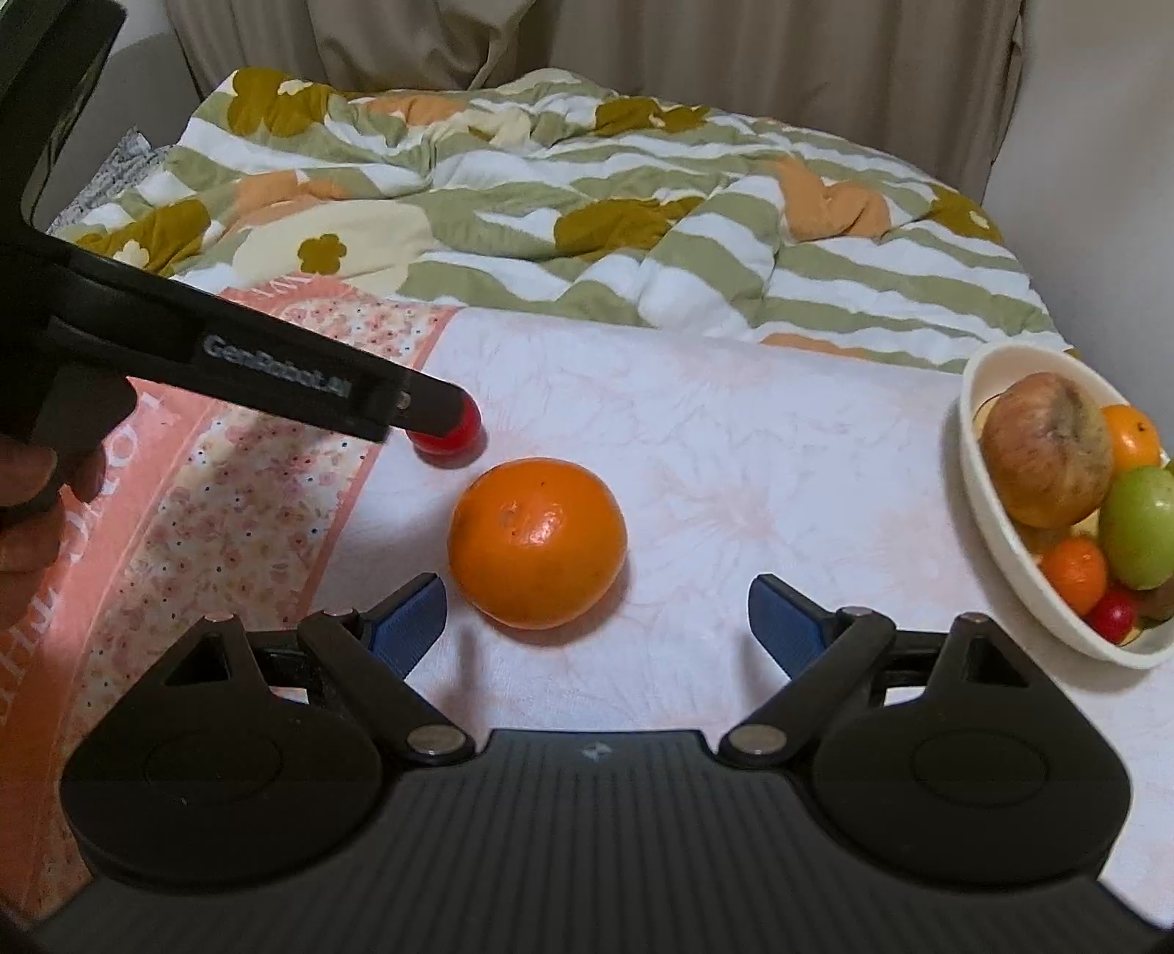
Set the gripper width for the orange: how wide is it? Spell it out.

Six centimetres.

How far does the bowl @ column 975, row 489 sit from the counter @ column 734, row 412? Spell it out.

Twelve centimetres.

